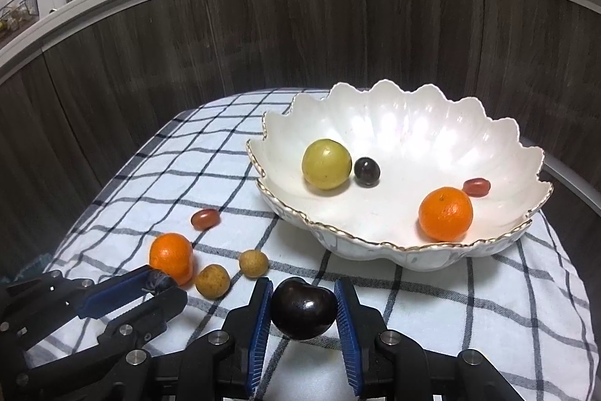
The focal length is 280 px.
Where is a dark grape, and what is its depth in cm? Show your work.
Position in the image: (366, 171)
Opposite edges: (367, 157), (367, 187)
Apparent span = 187 - 157 = 30 px
Physical span ~ 3.0 cm
Distance = focal length * physical span / apparent span = 280 * 3.0 / 30 = 28.0 cm
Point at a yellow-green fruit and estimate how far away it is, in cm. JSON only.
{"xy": [326, 163], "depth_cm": 24.8}
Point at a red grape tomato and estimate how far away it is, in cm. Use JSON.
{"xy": [476, 187], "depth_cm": 23.5}
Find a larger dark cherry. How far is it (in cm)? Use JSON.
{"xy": [302, 308], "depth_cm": 10.6}
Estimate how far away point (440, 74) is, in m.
0.55
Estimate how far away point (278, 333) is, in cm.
17.8
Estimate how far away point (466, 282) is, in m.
0.18
